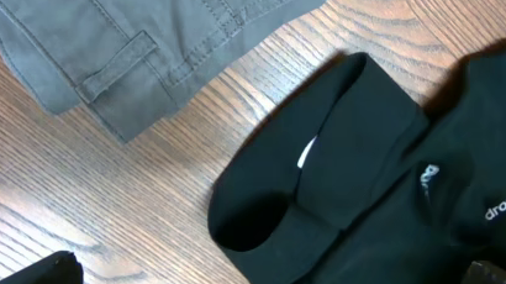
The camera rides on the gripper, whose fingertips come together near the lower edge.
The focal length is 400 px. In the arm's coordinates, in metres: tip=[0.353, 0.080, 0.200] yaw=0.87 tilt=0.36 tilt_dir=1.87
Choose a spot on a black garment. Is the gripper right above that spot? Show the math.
Black garment: pixel (353, 232)
Spot straight below the gripper: (218, 135)
Error right in the picture ≈ 0.100 m
Error up in the picture ≈ -0.073 m
Picture right, in the arm's axes = (cos(yaw), sin(yaw)) = (cos(0.87), sin(0.87)) = (0.645, 0.764)
Picture up, in the arm's axes = (-sin(yaw), cos(yaw)) = (-0.764, 0.645)
Move = error right × picture right + error up × picture up = 0.100 × (0.645, 0.764) + (-0.073) × (-0.764, 0.645) = (0.120, 0.029) m
New position = tip + move = (0.353, 0.080) + (0.120, 0.029) = (0.473, 0.109) m
Length of the move = √(0.120² + 0.029²) = 0.123 m
Lined up (within 0.02 m)? 0.123 ≥ 0.02, so no
